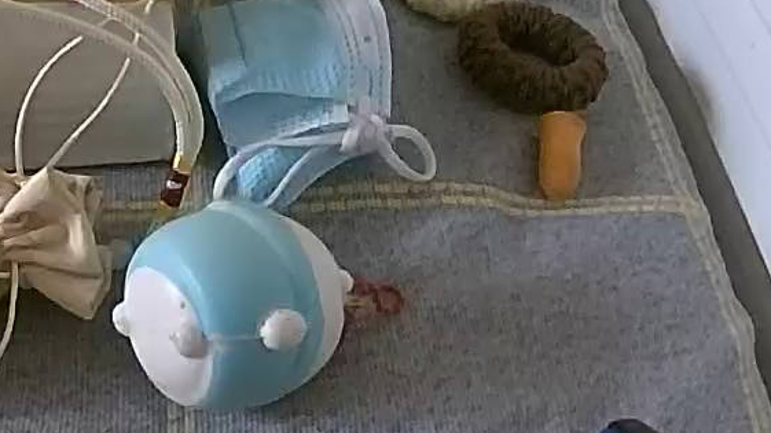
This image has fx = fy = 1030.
**If the wrist turned the camera away from the blue-and-white round toy, would it be turning right or left?
A) right
B) left**
A) right

**If the camera pans steadily, which direction, left or right, makes the blue-and-white round toy drop out of view soonest?
A) right
B) left**
A) right

